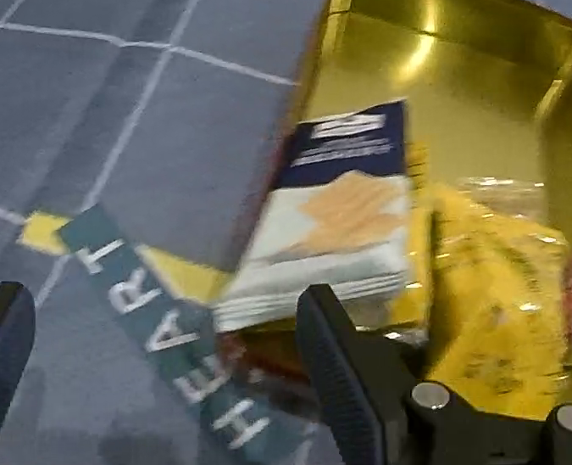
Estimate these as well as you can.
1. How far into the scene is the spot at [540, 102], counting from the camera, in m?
about 0.295 m
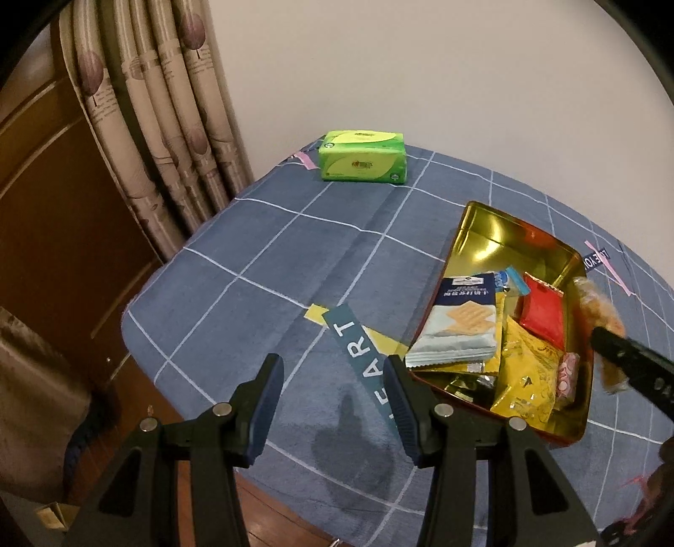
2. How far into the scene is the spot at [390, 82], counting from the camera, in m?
about 0.383 m
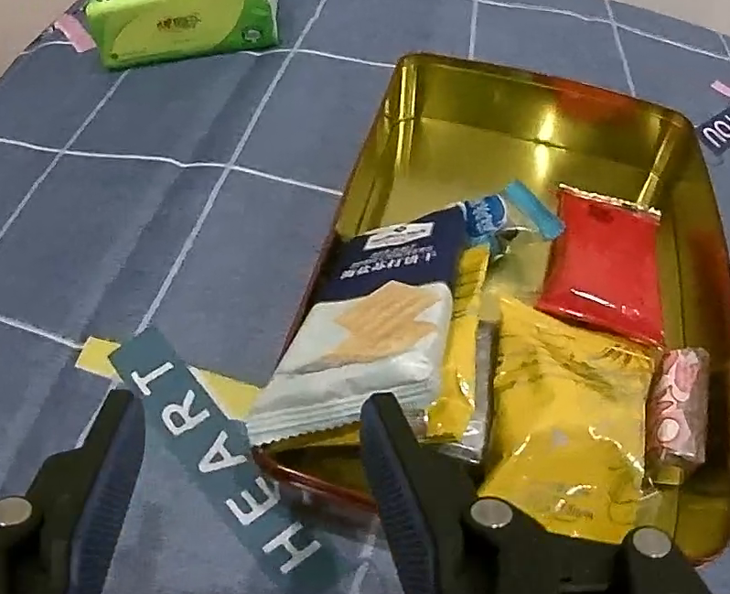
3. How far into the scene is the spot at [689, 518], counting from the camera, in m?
about 0.190 m
